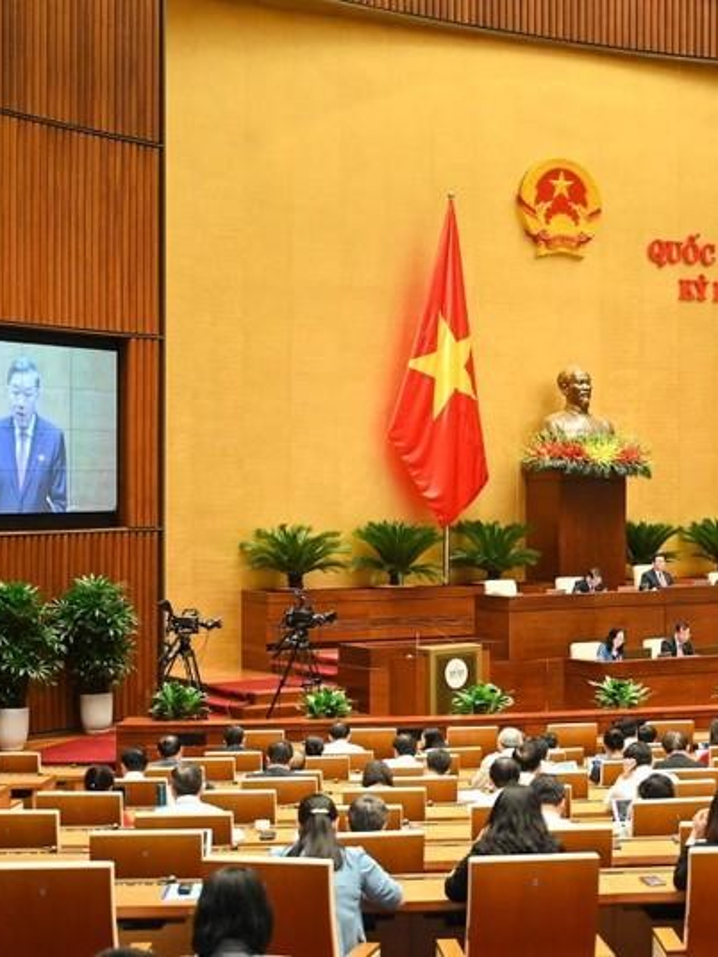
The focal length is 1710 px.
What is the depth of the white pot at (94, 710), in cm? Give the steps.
Opposite edges: (96, 692), (96, 732)
Actual span ≈ 33.7 cm
Apparent span = 732 - 692 = 40 px
Depth = focal length · actual span / apparent span = 1710 · 33.7 / 40 = 1440.7 cm
